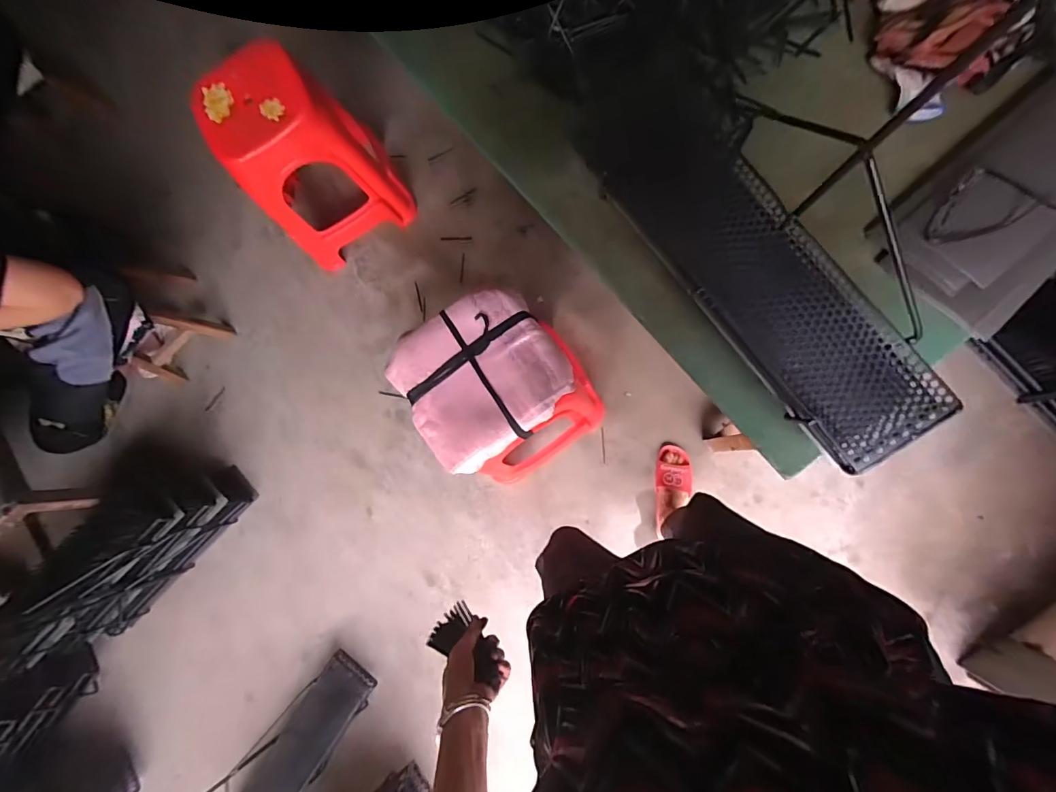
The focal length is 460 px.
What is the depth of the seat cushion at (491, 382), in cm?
92.4
